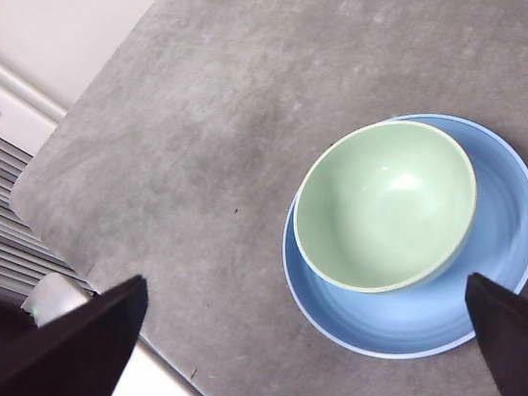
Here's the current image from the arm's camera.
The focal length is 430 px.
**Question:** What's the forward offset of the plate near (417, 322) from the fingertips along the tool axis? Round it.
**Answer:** 15 centimeters in the pointing direction.

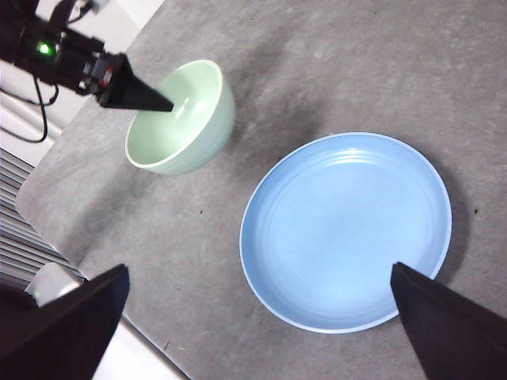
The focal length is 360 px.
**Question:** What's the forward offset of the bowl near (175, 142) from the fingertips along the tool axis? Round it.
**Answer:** 32 centimeters in the pointing direction.

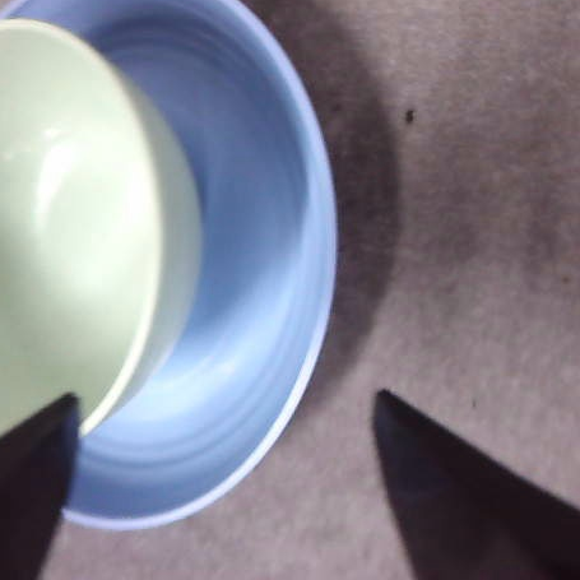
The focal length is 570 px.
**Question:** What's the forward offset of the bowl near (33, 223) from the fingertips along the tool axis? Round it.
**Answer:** 13 centimeters in the pointing direction.

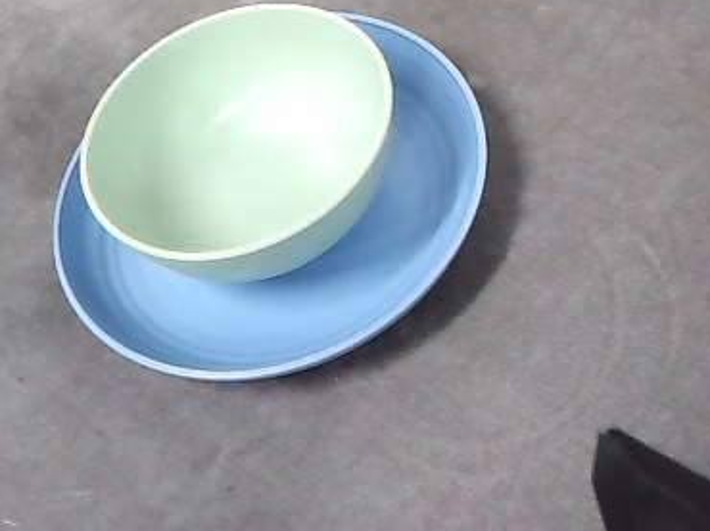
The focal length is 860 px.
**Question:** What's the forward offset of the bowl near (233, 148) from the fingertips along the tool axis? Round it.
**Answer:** 30 centimeters in the pointing direction.

